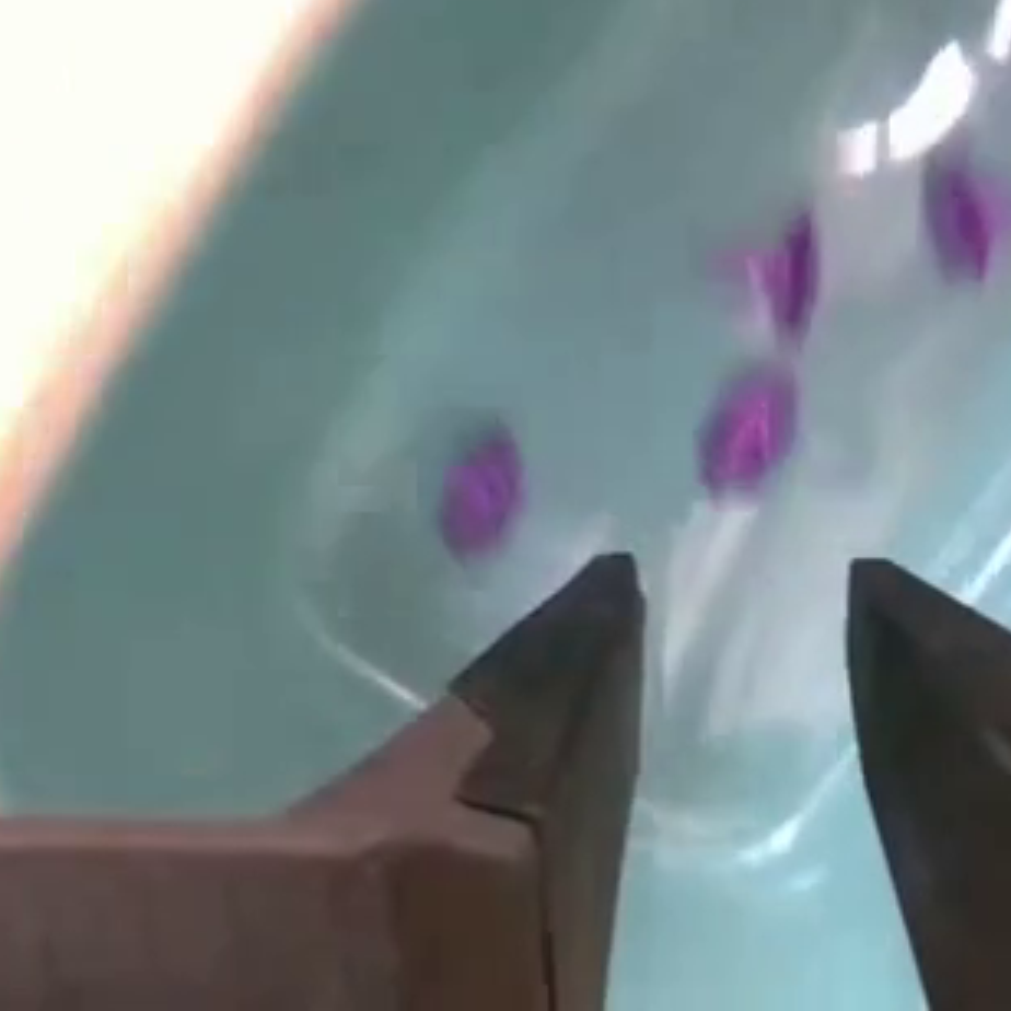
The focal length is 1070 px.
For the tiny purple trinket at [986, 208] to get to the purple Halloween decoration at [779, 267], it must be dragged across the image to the left.
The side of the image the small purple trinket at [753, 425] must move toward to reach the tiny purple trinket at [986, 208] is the right.
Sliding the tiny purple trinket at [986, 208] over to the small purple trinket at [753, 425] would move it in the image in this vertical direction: down.
